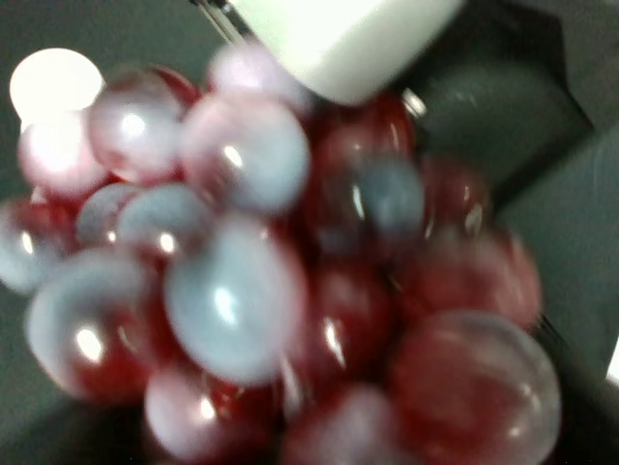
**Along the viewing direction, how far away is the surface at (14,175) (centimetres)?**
38.5 centimetres.

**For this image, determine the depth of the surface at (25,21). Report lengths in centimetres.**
40.6 centimetres.

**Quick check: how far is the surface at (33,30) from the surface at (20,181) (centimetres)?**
10.7 centimetres.

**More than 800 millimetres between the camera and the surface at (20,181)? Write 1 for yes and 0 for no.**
0

